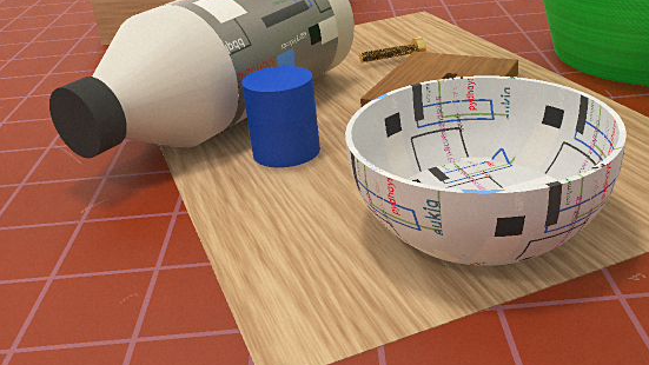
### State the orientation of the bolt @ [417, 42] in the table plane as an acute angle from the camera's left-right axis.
15°

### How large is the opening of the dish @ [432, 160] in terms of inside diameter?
87mm

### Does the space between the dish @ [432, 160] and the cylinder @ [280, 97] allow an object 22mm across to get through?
yep

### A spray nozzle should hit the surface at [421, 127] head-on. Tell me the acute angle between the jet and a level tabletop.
19°

